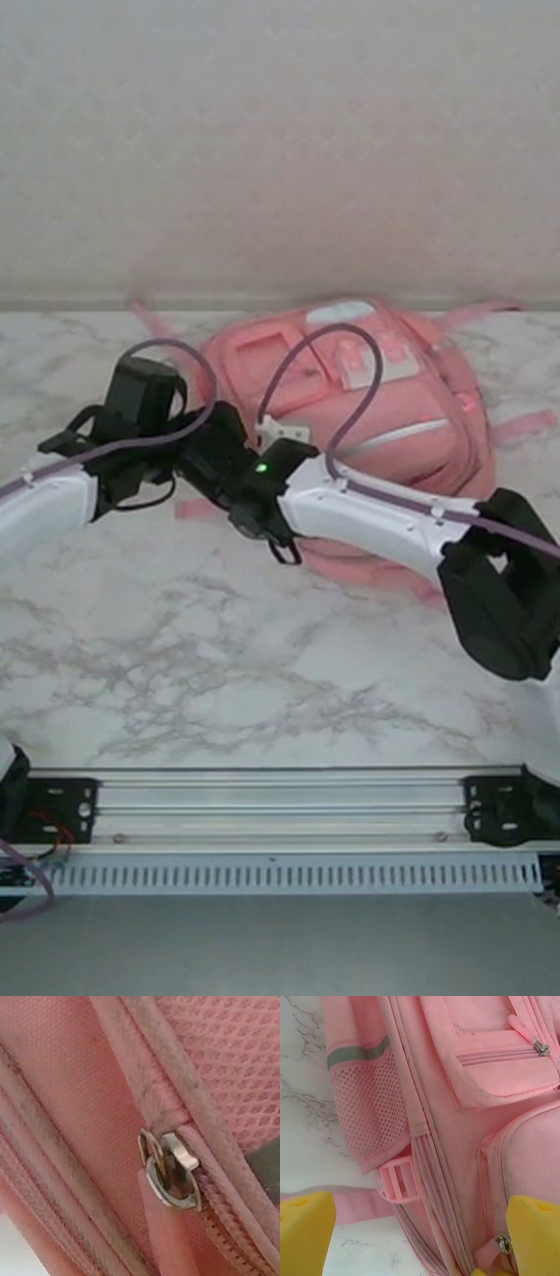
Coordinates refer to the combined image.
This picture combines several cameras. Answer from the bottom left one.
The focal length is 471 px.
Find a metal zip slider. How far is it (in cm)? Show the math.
Position in the image: (168, 1167)
Opposite edges: (167, 1133), (172, 1207)
Apparent size = √((172 − 167)² + (1207 − 1133)²) = 74 px
Physical size ≈ 1.3 cm
Depth = focal length × physical size ÷ apparent size = 471 × 1.3 ÷ 74 = 8.3 cm
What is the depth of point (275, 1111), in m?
0.074
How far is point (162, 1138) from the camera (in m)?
0.076
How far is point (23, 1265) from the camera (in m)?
0.161
